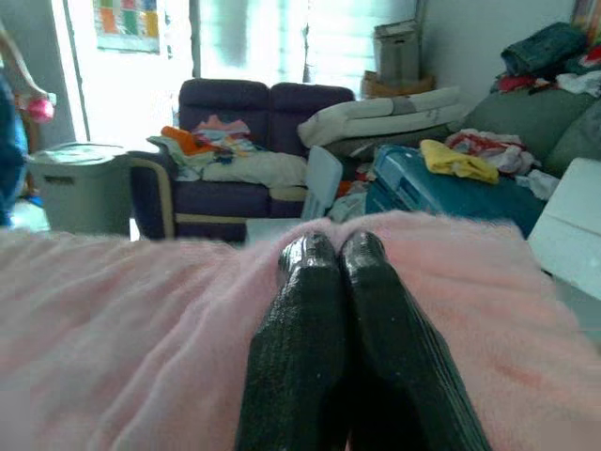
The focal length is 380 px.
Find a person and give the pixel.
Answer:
(14, 114)

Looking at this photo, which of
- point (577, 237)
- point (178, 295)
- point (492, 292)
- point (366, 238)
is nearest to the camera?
point (366, 238)

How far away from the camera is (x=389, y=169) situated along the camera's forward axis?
1077mm

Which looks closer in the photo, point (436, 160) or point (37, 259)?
point (37, 259)

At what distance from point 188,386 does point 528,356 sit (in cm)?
8.9

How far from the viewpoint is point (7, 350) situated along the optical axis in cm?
16.1

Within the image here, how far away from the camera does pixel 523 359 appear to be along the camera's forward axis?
102 millimetres

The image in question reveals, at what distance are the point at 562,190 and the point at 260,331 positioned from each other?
2.448 ft

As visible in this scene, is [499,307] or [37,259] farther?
[37,259]

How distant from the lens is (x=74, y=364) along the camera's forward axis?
0.143 metres

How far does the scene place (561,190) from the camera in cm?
65.4

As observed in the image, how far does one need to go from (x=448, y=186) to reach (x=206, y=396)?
0.882m

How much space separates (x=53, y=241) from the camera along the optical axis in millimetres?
253

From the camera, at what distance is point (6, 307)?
0.190 m

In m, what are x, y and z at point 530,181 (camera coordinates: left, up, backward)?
(-0.572, 0.109, -0.949)

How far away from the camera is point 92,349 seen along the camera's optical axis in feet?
0.487

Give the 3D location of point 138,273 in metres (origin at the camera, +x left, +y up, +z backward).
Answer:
(0.085, -0.025, -0.198)

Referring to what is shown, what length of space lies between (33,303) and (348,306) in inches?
7.31

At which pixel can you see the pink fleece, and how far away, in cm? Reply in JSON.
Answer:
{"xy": [123, 319], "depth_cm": 16.2}
